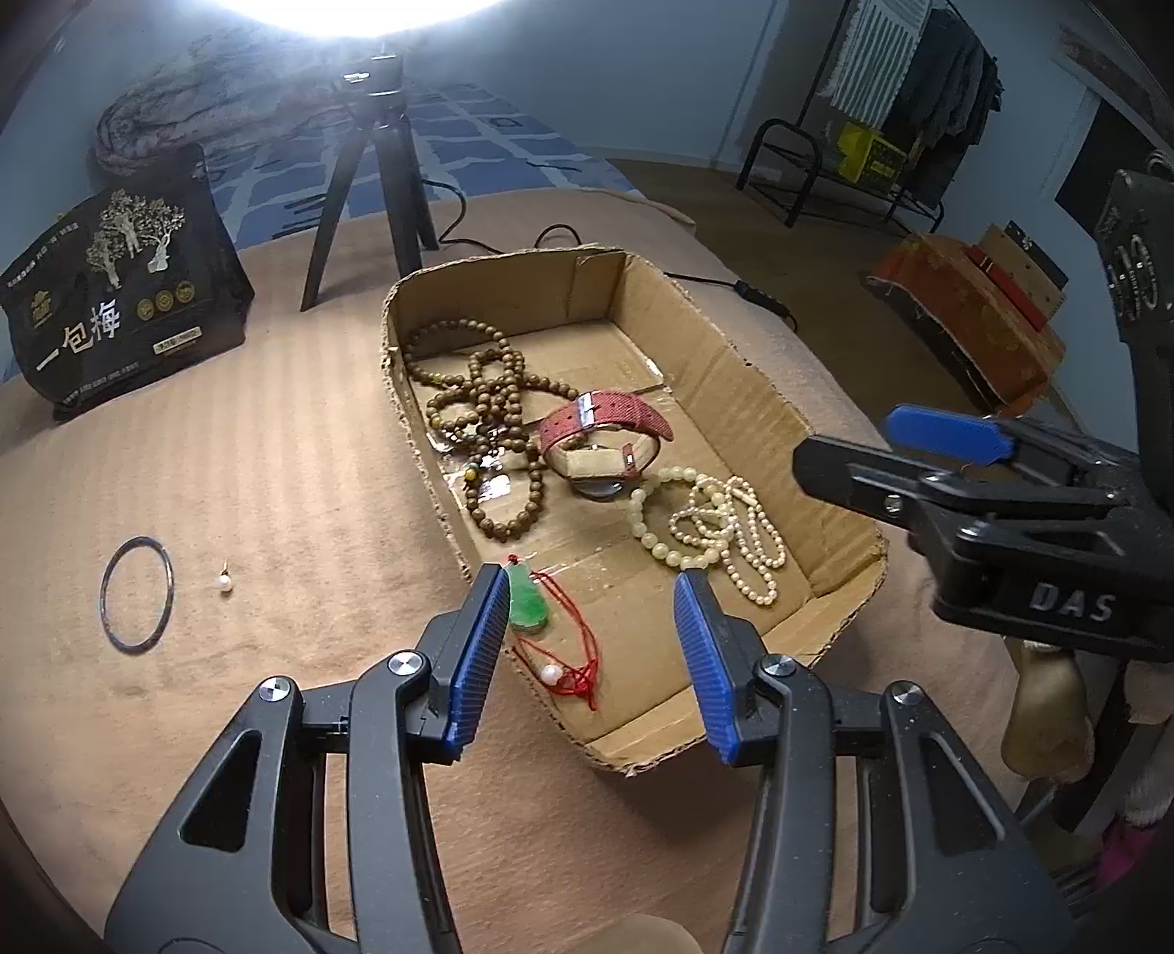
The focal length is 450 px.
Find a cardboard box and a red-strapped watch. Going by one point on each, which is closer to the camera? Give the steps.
Cardboard box: at (588, 316), depth ≈ 32.0 cm
Red-strapped watch: at (596, 409), depth ≈ 20.1 cm
Comparison: 20.1 < 32.0
Closer to the camera: red-strapped watch
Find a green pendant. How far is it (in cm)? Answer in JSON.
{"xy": [527, 607], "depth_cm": 19.1}
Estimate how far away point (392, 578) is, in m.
0.20
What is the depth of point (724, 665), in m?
0.08
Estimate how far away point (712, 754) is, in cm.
17.7
